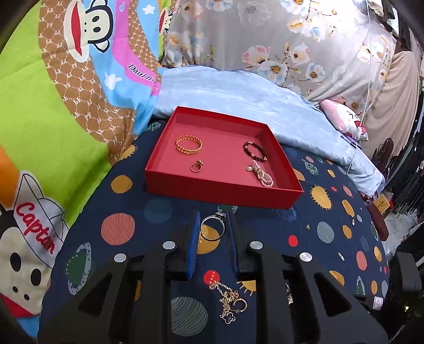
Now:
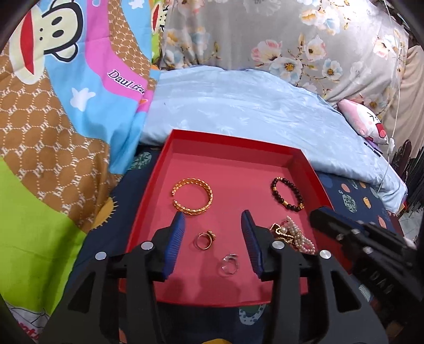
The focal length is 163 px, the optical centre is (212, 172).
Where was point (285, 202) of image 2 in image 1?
[252, 155]
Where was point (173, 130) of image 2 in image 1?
[177, 107]
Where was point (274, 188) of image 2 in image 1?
[245, 147]
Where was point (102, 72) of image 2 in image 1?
[124, 64]
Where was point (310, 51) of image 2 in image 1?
[295, 55]
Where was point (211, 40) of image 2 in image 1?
[208, 43]
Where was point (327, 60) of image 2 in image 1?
[310, 64]
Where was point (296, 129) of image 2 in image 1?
[270, 116]
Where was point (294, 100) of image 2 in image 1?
[276, 98]
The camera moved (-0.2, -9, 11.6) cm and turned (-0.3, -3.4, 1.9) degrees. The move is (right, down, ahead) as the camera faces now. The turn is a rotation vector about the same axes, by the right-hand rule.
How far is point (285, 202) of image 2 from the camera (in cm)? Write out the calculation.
Same point in image 1: (252, 155)
Lens distortion: too large to triangulate
Depth by eye ≈ 23.2 cm
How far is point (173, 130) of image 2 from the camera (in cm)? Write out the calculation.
Same point in image 1: (177, 107)
Lens distortion: too large to triangulate
Depth by eye ≈ 25.8 cm
